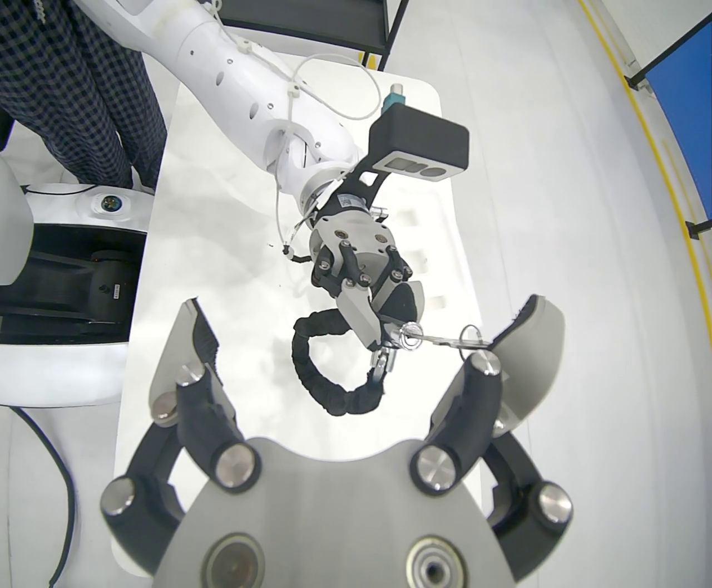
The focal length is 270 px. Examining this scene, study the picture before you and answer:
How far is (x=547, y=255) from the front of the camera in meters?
1.35

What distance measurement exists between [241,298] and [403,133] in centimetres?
38.3

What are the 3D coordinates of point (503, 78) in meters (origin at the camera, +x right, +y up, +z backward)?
(1.009, 1.307, -1.598)

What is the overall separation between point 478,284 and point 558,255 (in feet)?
1.88

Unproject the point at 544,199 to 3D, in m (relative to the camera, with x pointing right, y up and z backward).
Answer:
(1.123, 0.468, -1.441)

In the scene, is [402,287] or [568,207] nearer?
[402,287]

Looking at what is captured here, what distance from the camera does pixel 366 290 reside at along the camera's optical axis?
0.21 meters

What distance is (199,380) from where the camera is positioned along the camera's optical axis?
74 mm

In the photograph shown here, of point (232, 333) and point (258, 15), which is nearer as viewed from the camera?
point (232, 333)

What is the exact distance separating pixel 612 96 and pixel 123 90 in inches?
120.73

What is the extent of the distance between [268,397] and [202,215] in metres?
0.34

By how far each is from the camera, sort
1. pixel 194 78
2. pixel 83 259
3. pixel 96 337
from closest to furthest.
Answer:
1. pixel 194 78
2. pixel 96 337
3. pixel 83 259

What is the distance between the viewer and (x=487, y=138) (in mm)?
1438

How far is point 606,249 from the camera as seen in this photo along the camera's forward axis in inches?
57.98

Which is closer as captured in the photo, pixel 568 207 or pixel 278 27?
pixel 278 27

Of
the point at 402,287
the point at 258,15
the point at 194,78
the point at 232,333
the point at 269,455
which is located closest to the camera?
the point at 269,455

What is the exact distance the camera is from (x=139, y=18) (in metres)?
0.26

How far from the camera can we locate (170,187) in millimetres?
475

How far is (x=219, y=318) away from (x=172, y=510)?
415 millimetres

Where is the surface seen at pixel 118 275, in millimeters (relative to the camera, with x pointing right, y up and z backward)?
(-624, 18, -707)

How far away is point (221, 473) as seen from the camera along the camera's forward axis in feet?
0.18

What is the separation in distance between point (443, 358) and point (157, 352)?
495 millimetres

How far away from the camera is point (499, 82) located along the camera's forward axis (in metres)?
1.57
